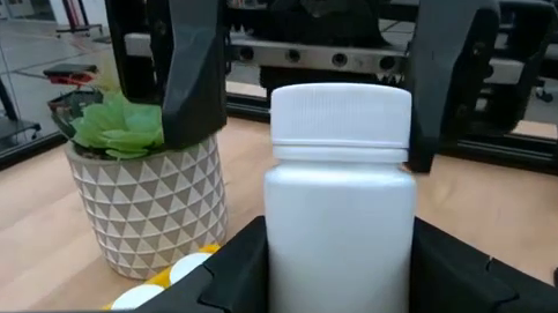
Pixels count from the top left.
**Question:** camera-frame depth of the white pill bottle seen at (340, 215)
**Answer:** 0.080 meters.

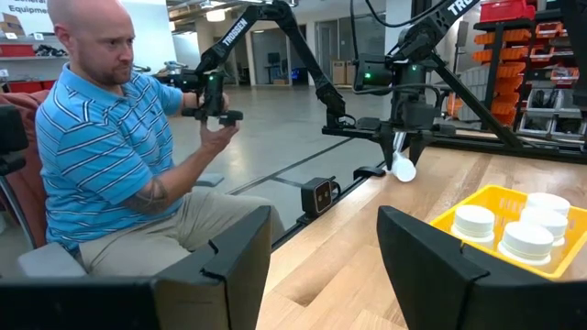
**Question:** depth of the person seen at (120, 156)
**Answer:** 0.602 meters.

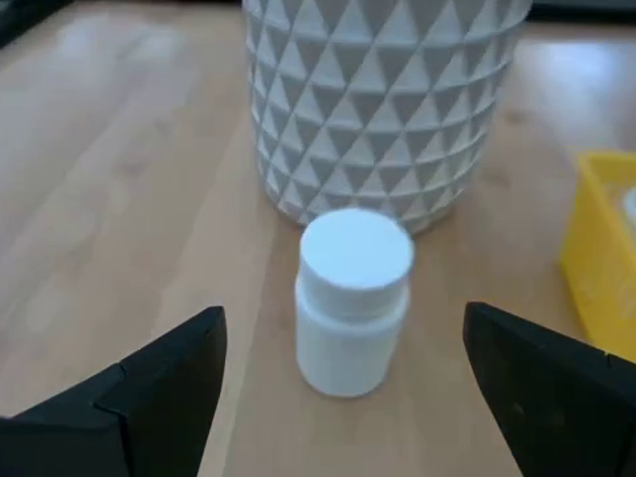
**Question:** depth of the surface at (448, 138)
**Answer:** 0.195 meters.

